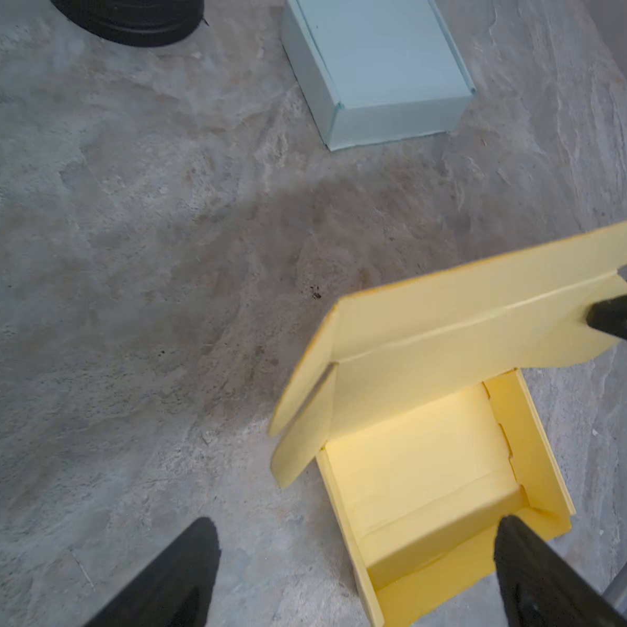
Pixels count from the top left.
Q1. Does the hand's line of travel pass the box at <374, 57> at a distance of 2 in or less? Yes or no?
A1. No.

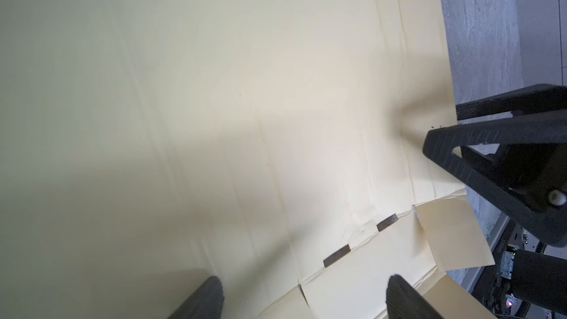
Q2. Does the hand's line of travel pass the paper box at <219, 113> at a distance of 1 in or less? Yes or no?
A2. No.

